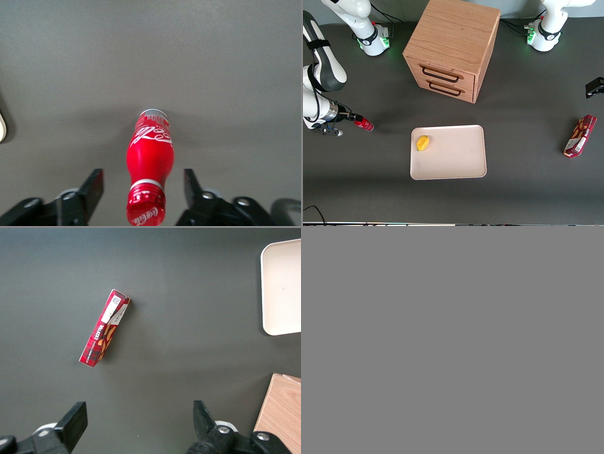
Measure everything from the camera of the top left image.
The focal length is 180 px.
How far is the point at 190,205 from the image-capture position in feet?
0.370

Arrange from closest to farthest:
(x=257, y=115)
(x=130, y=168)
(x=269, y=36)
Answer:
(x=130, y=168) < (x=269, y=36) < (x=257, y=115)

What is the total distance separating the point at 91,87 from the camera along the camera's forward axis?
286mm

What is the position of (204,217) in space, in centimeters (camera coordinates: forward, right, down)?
(7.8, 2.2, 4.5)

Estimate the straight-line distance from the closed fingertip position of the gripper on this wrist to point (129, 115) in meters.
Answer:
0.152

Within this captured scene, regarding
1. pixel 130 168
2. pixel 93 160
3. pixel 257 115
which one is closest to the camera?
pixel 130 168

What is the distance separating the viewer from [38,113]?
11.70 inches

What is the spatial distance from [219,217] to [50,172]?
0.324m

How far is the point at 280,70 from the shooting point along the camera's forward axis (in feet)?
0.904

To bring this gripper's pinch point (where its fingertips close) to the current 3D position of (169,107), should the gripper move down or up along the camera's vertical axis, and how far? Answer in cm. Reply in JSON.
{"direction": "up", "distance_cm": 6.2}

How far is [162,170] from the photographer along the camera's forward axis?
147mm

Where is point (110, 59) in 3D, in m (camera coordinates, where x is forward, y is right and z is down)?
(0.275, -0.064, -0.082)

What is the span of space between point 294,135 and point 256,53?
154mm

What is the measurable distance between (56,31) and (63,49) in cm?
2.6

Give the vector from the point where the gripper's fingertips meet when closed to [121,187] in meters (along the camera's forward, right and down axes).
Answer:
(0.173, -0.047, 0.081)

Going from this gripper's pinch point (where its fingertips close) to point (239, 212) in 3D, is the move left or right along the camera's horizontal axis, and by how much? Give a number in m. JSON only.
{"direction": "right", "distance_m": 0.053}

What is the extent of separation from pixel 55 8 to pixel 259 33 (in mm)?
298

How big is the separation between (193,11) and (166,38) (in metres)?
0.053

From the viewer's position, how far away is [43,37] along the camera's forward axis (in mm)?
268

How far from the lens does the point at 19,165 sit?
1.054 feet

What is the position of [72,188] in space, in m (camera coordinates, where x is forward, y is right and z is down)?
(0.330, -0.147, 0.138)

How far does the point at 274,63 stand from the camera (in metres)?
0.273

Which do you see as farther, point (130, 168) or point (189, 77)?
point (189, 77)

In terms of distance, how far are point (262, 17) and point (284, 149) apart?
0.714 feet

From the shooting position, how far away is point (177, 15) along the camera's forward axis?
25.8 centimetres

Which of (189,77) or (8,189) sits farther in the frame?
(8,189)
